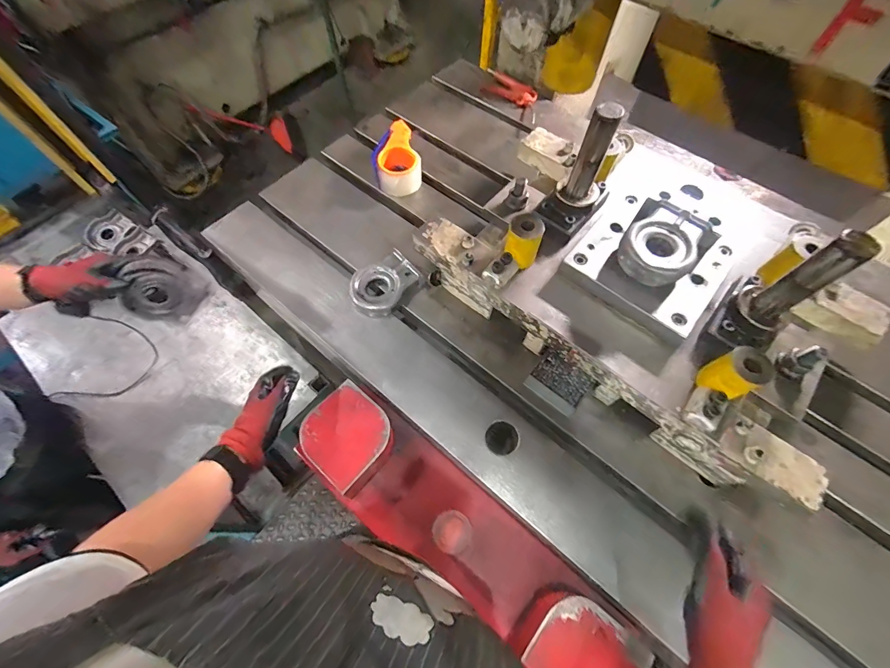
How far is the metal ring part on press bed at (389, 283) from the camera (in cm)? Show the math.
Endpoints: (407, 259), (358, 309)
Actual size: about 12.7 cm
Apparent size = sqrt((407 - 358)^2 + (309 - 259)^2) = 70 px
Focal length: about 380 px
Depth = focal length * actual size / apparent size = 380 * 12.7 / 70 = 68.9 cm
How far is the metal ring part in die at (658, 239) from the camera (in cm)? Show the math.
Endpoints: (682, 210), (641, 284)
Actual size: about 12.4 cm
Apparent size = sqrt((682 - 641)^2 + (284 - 210)^2) = 85 px
Depth = focal length * actual size / apparent size = 380 * 12.4 / 85 = 55.4 cm
